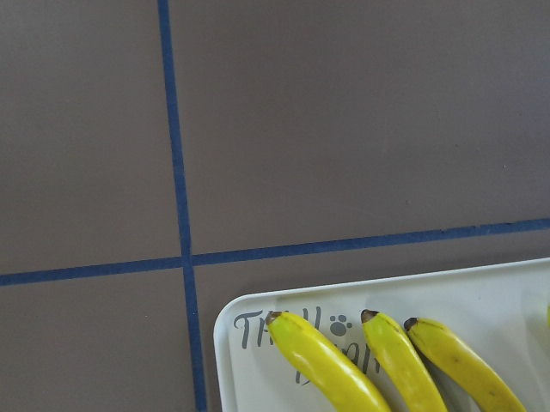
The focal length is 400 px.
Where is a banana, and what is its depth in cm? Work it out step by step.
Location: (310, 352)
Edge pixels: (311, 380), (340, 352)
Size in pixels = sqrt((340 - 311)^2 + (380 - 352)^2) = 40 px
True size: about 3.3 cm
Distance from the camera = focal length * true size / size in pixels = 400 * 3.3 / 40 = 33.0 cm
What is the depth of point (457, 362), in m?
0.32
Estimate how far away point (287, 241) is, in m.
0.37
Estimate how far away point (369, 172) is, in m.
0.37
